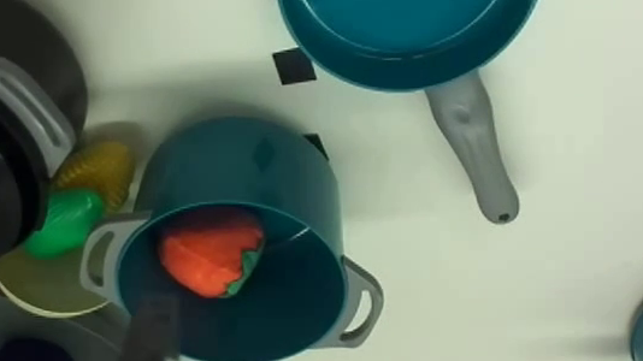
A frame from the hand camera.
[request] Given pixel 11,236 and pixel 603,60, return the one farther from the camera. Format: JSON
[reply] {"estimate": "pixel 603,60"}
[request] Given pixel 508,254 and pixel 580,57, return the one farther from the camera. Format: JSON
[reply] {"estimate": "pixel 508,254"}
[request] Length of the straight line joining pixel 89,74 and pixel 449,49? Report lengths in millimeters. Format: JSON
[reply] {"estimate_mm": 179}
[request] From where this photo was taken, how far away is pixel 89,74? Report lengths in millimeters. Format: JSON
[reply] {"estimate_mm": 444}
